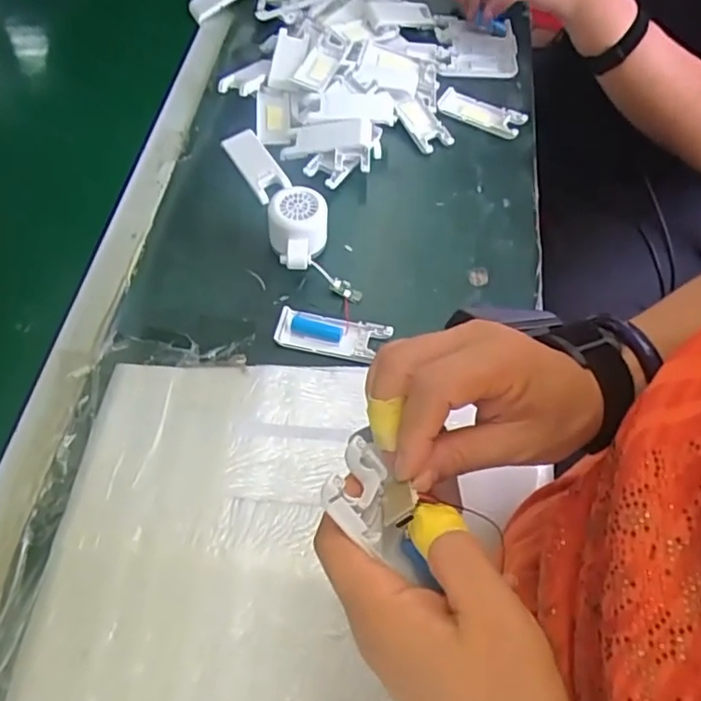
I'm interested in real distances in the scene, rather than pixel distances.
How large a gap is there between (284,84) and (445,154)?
205 mm

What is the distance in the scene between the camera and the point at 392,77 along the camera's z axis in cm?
72.5

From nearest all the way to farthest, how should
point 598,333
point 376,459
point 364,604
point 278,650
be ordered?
point 364,604 < point 376,459 < point 598,333 < point 278,650

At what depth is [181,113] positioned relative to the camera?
0.715 metres

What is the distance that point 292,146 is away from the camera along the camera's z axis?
682 mm

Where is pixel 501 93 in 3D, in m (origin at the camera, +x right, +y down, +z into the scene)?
(0.190, -0.324, 0.769)

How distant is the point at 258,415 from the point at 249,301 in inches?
5.16

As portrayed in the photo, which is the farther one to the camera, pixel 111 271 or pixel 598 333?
pixel 111 271

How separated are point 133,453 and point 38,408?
100 mm

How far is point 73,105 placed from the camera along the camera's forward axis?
1.535 m

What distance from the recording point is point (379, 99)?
706 millimetres

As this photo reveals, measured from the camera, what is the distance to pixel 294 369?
536mm

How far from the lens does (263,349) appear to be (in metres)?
0.559

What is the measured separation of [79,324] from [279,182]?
0.827ft

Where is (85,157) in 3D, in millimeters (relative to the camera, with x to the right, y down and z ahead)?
(-692, -505, 1590)

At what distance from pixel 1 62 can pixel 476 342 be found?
1.531 metres

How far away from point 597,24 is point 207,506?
689mm

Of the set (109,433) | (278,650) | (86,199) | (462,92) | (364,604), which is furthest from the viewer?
(86,199)

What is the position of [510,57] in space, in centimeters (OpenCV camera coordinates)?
(20.9, -38.2, 79.5)

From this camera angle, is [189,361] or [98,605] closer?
[98,605]

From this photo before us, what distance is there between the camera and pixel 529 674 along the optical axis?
213 mm

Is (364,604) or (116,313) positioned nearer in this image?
(364,604)

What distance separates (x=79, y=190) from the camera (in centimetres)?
162.6
